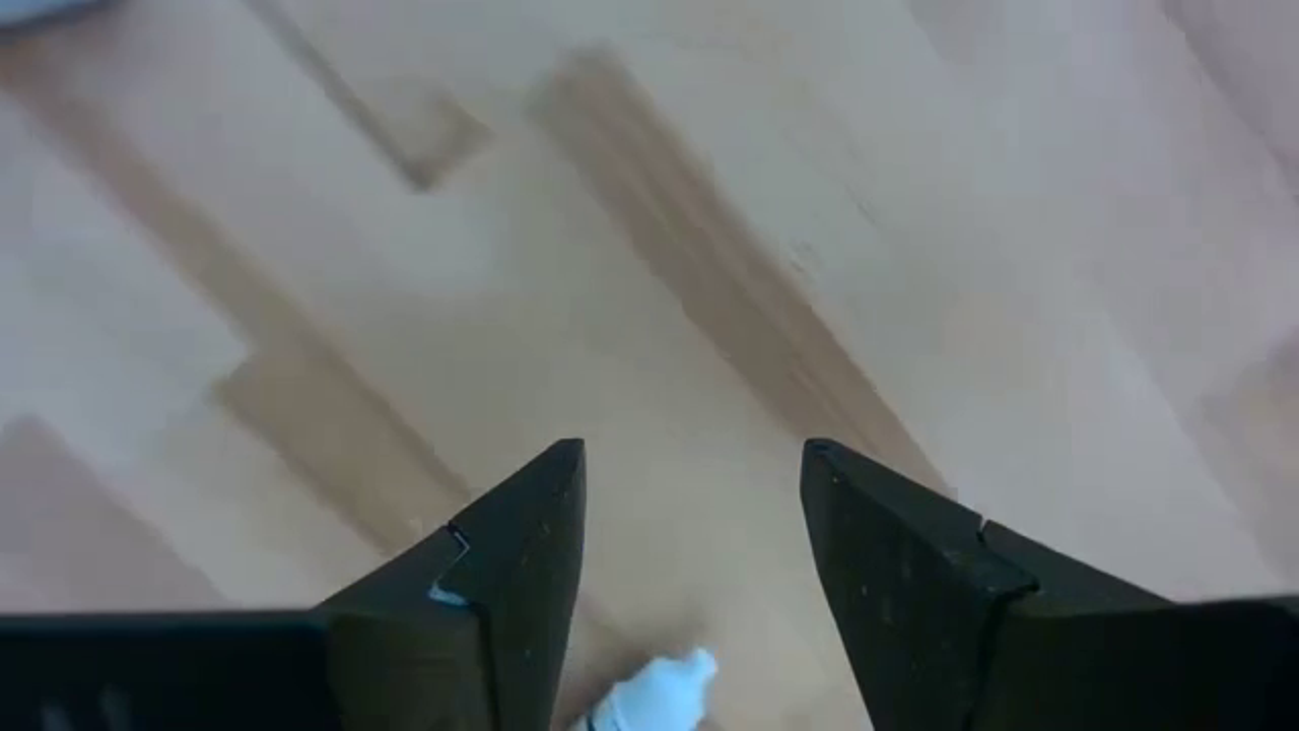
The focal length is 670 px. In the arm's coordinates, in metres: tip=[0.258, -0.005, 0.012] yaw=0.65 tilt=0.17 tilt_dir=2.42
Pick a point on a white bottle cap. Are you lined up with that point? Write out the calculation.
White bottle cap: pixel (650, 697)
Spot straight below the gripper: (703, 434)
Error right in the image ≈ -0.010 m
Error up in the image ≈ -0.051 m
Image right, in the arm's axes = (cos(yaw), sin(yaw)) = (cos(0.65), sin(0.65)) = (0.796, 0.605)
Image up, in the arm's axes = (-sin(yaw), cos(yaw)) = (-0.605, 0.796)
Move = error right * image right + error up * image up = -0.010 * (0.796, 0.605) + (-0.051) * (-0.605, 0.796) = (0.023, -0.047) m
Target = tip + move = (0.258, -0.005) + (0.023, -0.047) = (0.281, -0.052) m
Length of the move = sqrt(0.023^2 + (-0.047)^2) = 0.052 m
Lined up (within 0.02 m)? 0.052 >= 0.02, so no
